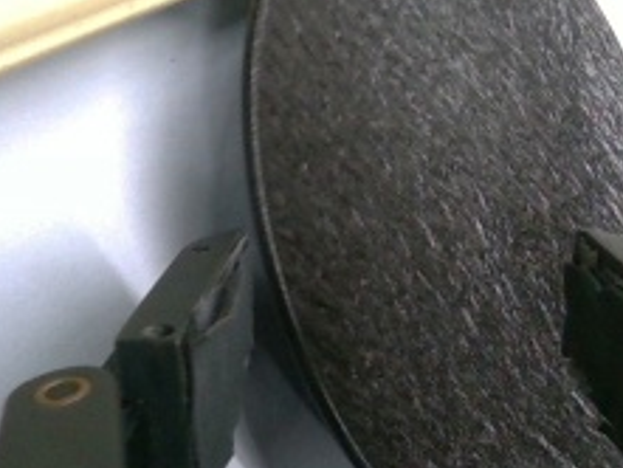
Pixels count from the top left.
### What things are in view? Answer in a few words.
Dark textured round-edged object, gripper fingers, grey surface, yellowish strip

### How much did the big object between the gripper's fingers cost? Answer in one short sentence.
I can't tell its price from the photo.

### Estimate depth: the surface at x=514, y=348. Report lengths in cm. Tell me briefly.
17.6 centimeters.

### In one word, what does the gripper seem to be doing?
Grasping

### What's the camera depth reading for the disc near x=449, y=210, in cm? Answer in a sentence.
It's about 16.9 centimeters away.

